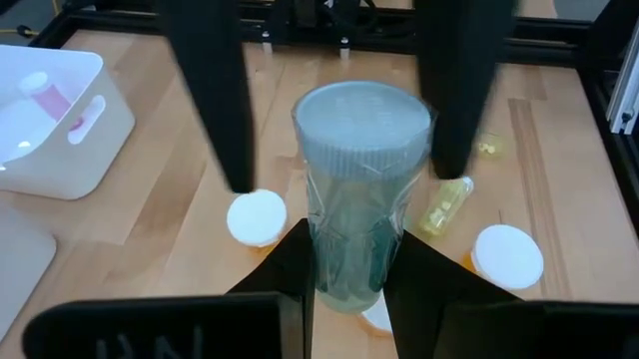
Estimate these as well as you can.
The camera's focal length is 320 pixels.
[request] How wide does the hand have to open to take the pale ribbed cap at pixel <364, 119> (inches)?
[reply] 1.0 in
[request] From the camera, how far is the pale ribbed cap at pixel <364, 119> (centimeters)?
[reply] 6.6 cm
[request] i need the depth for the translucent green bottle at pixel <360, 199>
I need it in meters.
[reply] 0.069 m
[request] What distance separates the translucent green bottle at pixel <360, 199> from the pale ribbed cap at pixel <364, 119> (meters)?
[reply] 0.017 m
